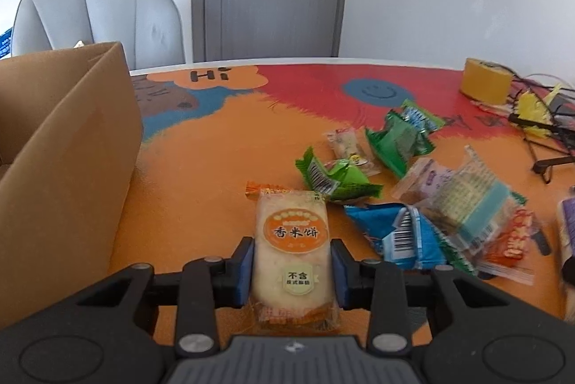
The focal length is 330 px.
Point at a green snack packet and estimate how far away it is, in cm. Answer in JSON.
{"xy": [343, 182], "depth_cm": 20.4}
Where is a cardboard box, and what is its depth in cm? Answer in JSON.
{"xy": [43, 134], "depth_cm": 9.9}
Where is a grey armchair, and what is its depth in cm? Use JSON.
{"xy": [124, 5], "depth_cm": 71.8}
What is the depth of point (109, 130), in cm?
16.7
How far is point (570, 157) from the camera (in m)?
0.292
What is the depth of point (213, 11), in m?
1.630
